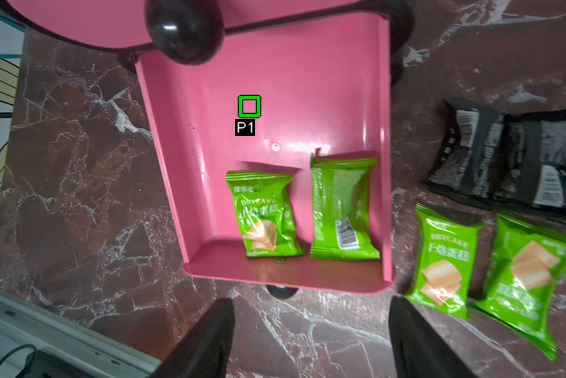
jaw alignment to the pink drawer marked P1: Left: 2.0 inches; up: 1.7 inches
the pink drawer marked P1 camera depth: 7.7 inches
